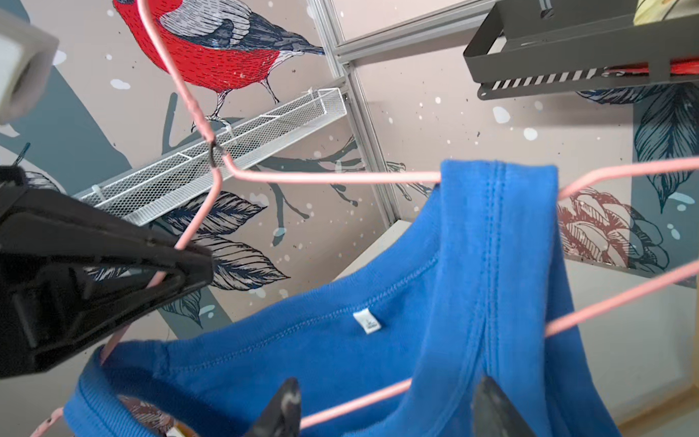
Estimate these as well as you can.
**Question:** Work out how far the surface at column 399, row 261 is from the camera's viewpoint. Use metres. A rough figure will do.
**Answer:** 0.19

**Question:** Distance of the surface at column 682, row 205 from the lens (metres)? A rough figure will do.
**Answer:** 0.45

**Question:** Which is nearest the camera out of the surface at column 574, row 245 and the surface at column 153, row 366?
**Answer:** surface at column 153, row 366

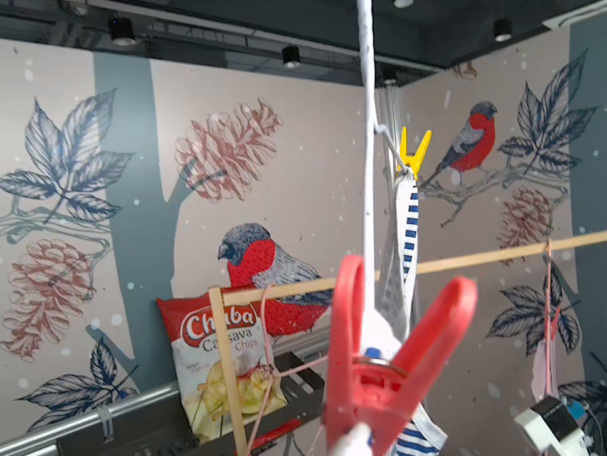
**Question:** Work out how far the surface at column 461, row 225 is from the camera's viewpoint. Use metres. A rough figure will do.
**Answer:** 0.96

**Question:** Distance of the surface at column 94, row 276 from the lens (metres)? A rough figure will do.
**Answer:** 0.70

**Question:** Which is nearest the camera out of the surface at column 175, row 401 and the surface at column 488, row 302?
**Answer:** surface at column 175, row 401

